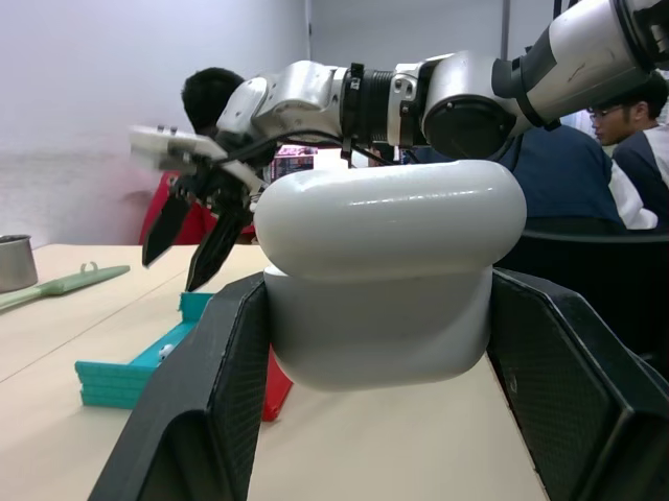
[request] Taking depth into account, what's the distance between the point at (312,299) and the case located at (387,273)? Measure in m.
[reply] 0.017 meters.
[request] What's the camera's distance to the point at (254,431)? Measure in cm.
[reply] 7.5 centimeters.
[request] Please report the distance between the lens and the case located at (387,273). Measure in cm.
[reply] 7.8 centimeters.
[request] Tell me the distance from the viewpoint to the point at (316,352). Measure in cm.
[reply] 8.8 centimeters.
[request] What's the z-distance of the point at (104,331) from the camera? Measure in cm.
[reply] 44.1 centimeters.
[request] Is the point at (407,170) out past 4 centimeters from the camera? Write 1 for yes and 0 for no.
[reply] 1
